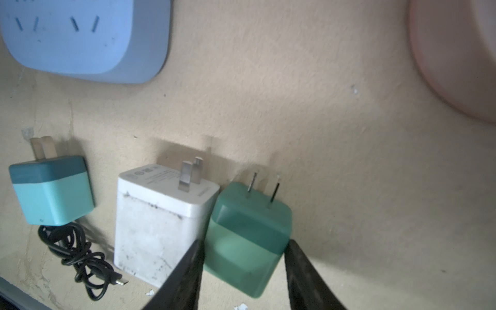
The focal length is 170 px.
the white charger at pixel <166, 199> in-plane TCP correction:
left 39 mm, up 27 mm
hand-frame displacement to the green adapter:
right 3 mm, up 16 mm, back 1 mm
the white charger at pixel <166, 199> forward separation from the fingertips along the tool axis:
9 mm
